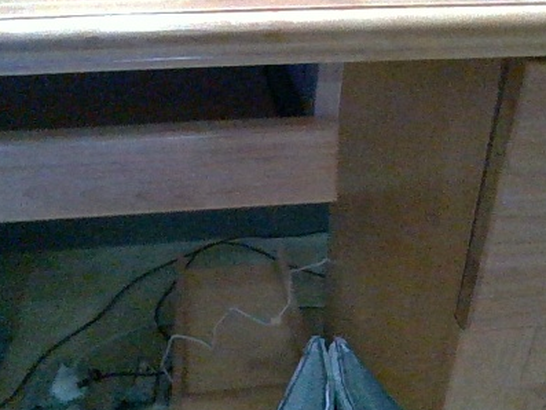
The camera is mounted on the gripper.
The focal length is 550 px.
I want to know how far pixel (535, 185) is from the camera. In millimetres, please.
around 349 millimetres
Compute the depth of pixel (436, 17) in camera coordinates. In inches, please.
around 11.3 inches
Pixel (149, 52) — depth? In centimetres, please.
around 27.8 centimetres
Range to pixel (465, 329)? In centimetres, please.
around 40.8 centimetres
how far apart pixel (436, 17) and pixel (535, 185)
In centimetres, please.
around 13.3 centimetres
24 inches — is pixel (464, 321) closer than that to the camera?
yes
